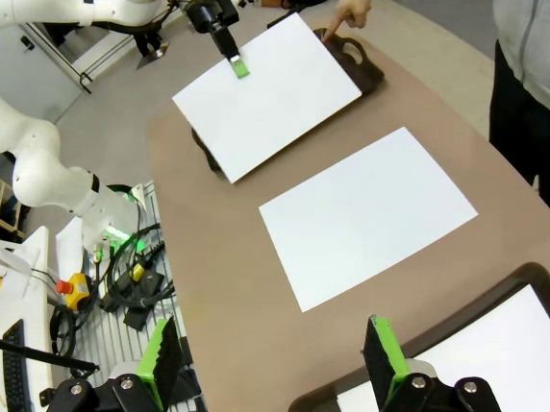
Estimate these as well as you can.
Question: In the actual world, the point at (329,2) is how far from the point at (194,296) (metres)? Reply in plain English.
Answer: It comes to 2.8 m.

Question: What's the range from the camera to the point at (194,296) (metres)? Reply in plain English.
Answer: Maybe 0.6 m.

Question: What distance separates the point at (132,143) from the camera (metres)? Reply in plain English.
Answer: 2.5 m from the camera.

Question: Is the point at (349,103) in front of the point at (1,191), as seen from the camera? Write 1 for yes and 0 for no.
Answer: 1

